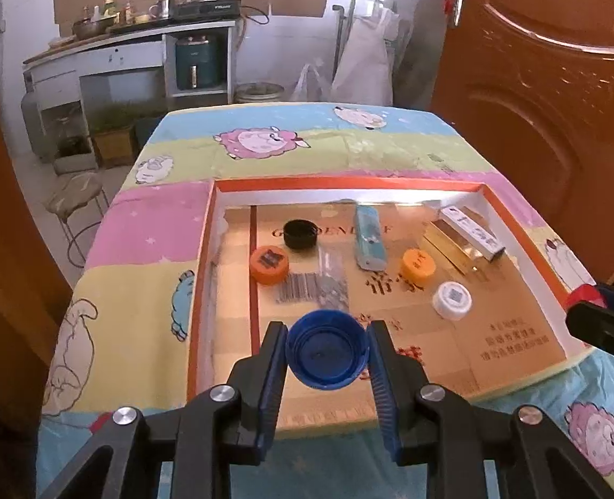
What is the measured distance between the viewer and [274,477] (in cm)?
15.2

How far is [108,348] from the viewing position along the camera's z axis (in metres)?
0.20

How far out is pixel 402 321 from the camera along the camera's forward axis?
0.23 metres

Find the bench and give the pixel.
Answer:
(279,140)

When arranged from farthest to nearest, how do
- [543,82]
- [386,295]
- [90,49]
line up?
1. [90,49]
2. [543,82]
3. [386,295]

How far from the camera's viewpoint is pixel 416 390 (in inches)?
3.02

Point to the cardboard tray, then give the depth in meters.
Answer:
(474, 318), 0.235 meters

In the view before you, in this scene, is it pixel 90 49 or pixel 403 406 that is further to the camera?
pixel 90 49

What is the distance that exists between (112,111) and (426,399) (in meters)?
2.10

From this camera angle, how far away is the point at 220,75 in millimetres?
1469

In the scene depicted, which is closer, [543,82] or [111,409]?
[111,409]

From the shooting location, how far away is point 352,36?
1.35 m

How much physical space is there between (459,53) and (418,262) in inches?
35.13

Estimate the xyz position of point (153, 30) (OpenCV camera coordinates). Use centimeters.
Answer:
(-72.0, -98.8, 112.9)

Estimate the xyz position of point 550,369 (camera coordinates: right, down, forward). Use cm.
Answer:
(16.9, 8.5, 17.2)

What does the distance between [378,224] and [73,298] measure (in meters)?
0.28

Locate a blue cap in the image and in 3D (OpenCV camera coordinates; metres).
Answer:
[327,348], at (0.007, 0.037, 0.119)

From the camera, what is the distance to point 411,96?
57.62 inches

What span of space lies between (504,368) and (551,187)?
0.58 meters

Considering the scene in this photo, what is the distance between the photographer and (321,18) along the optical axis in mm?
1627
